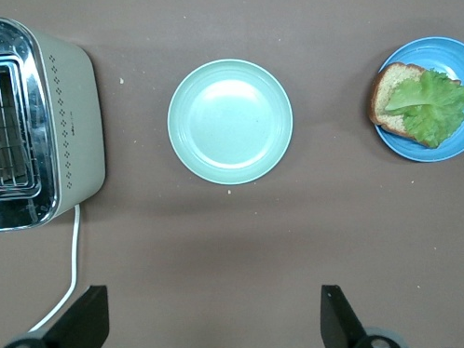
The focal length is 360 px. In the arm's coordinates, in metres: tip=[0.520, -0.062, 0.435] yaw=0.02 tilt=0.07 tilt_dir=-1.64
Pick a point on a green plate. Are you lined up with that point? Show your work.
Green plate: pixel (230, 121)
Spot straight below the gripper: (233, 153)
Error right in the picture ≈ -0.005 m
Error up in the picture ≈ 0.052 m
Picture right, in the arm's axes = (cos(yaw), sin(yaw)) = (cos(0.02), sin(0.02)) = (1.000, 0.020)
Picture up, in the arm's axes = (-sin(yaw), cos(yaw)) = (-0.020, 1.000)
Move = error right × picture right + error up × picture up = -0.005 × (1.000, 0.020) + 0.052 × (-0.020, 1.000) = (-0.006, 0.052) m
Target = tip + move = (0.520, -0.062) + (-0.006, 0.052) = (0.514, -0.010) m
Length of the move = √((-0.006)² + 0.052²) = 0.052 m
Lined up (within 0.02 m)? 0.052 ≥ 0.02, so no
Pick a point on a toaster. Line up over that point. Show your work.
Toaster: pixel (15, 124)
Spot straight below the gripper: (233, 153)
Error right in the picture ≈ -0.260 m
Error up in the picture ≈ 0.064 m
Picture right, in the arm's axes = (cos(yaw), sin(yaw)) = (cos(0.02), sin(0.02)) = (1.000, 0.020)
Picture up, in the arm's axes = (-sin(yaw), cos(yaw)) = (-0.020, 1.000)
Move = error right × picture right + error up × picture up = -0.260 × (1.000, 0.020) + 0.064 × (-0.020, 1.000) = (-0.261, 0.059) m
Target = tip + move = (0.520, -0.062) + (-0.261, 0.059) = (0.259, -0.003) m
Length of the move = √((-0.261)² + 0.059²) = 0.268 m
Already lined up (within 0.02 m)? 0.268 ≥ 0.02, so no
